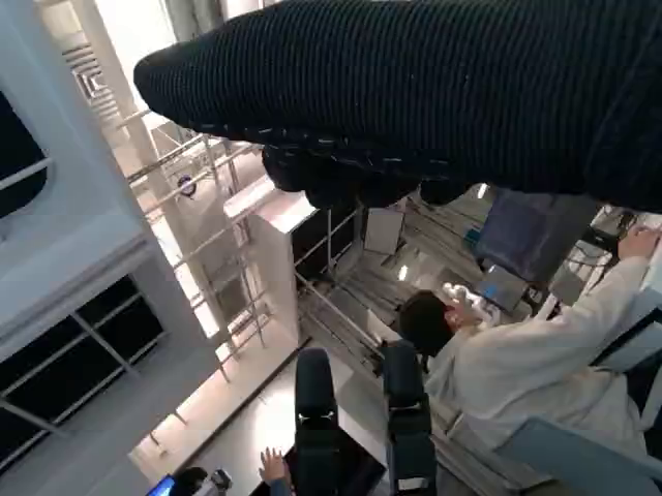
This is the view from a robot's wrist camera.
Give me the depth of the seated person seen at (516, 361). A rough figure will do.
approx. 96 cm
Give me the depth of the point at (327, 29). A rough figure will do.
approx. 7 cm
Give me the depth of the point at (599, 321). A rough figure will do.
approx. 90 cm
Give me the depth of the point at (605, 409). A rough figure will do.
approx. 97 cm
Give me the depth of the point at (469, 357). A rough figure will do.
approx. 103 cm
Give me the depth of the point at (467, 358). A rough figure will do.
approx. 104 cm
